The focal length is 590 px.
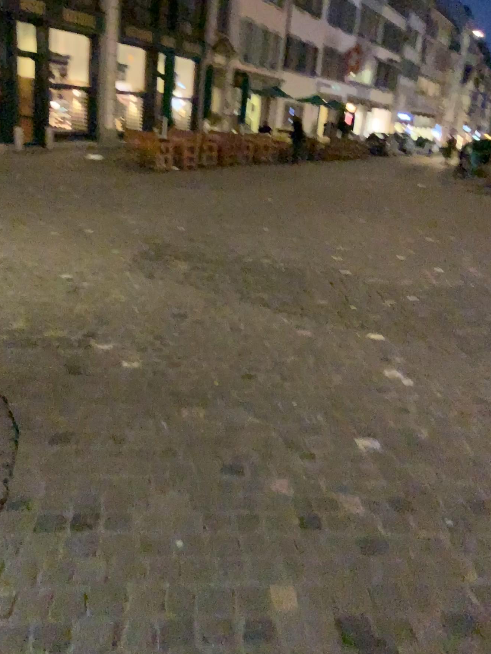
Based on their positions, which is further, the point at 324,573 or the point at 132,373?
the point at 132,373

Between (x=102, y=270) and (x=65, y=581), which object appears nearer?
(x=65, y=581)

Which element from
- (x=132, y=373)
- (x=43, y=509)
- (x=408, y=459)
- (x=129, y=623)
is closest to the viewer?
(x=129, y=623)

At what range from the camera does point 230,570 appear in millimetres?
1731

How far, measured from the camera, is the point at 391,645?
152 cm

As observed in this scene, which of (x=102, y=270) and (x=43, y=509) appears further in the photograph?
(x=102, y=270)

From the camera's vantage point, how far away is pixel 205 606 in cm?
159

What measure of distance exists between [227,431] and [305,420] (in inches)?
14.5

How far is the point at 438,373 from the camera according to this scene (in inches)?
128

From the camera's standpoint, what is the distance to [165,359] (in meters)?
3.16

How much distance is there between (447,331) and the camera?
394 cm

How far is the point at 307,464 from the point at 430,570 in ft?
2.02

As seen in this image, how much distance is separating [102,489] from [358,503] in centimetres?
89

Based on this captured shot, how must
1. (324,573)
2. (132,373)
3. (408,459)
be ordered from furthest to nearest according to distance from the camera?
(132,373) → (408,459) → (324,573)

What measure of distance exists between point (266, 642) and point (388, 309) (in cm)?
312

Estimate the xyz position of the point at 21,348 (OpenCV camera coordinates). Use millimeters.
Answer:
(-1207, 114, 3187)

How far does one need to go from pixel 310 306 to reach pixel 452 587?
266 centimetres

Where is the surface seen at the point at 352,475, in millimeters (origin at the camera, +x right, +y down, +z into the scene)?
(403, 562, 2236)

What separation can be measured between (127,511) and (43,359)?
138cm

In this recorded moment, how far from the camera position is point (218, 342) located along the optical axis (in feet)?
11.3

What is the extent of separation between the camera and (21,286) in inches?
169

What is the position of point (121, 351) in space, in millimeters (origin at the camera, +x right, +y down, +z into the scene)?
(-677, 131, 3232)

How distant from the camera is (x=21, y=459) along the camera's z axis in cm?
219
